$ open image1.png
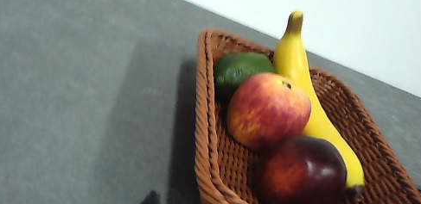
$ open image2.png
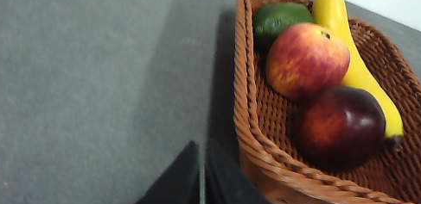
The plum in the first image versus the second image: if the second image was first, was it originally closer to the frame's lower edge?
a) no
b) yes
a
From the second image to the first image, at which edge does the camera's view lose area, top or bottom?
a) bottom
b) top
a
